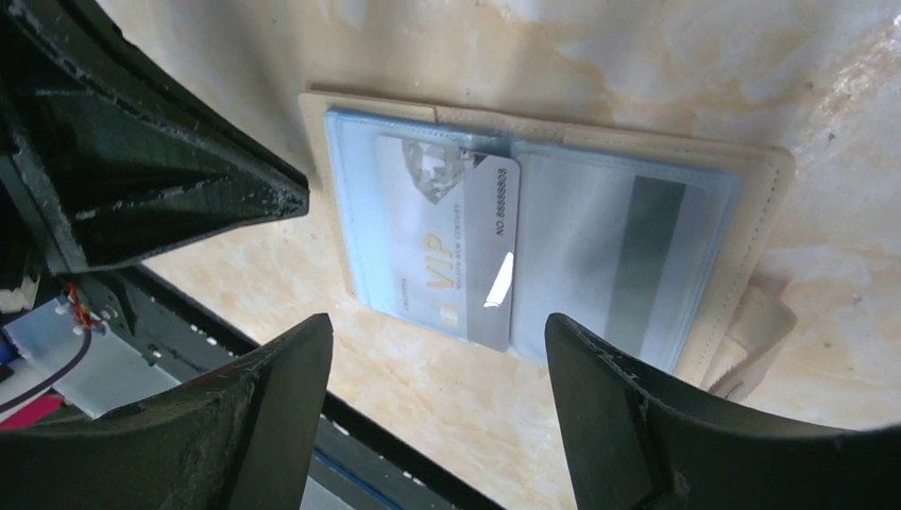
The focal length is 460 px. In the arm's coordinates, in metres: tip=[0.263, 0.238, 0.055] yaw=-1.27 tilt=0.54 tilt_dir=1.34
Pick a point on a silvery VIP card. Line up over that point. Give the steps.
Silvery VIP card: pixel (448, 185)
Spot straight below the gripper: (485, 262)
Offset right in the image ~ -0.015 m
Offset up in the image ~ 0.031 m
Image right, in the arm's axes = (cos(yaw), sin(yaw)) = (cos(-1.27), sin(-1.27)) = (0.296, -0.955)
Image up, in the arm's axes = (-sin(yaw), cos(yaw)) = (0.955, 0.296)
Move = offset right * image right + offset up * image up = -0.015 * (0.296, -0.955) + 0.031 * (0.955, 0.296) = (0.025, 0.024) m
New position = tip + move = (0.263, 0.238) + (0.025, 0.024) = (0.288, 0.262) m
Length of the move = sqrt(0.025**2 + 0.024**2) = 0.035 m
Lined up before the move (within 0.02 m)? 0.035 >= 0.02, so no
